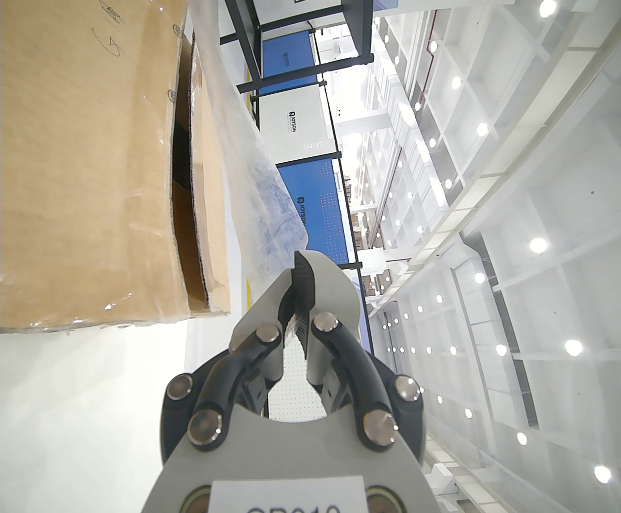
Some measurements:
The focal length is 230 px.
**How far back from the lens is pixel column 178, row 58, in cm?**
17.0

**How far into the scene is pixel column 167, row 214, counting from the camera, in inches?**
5.7

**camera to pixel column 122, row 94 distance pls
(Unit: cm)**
12.5

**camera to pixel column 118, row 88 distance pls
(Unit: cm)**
12.3

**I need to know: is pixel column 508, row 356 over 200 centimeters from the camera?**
Yes

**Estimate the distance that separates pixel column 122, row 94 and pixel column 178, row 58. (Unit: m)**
0.076

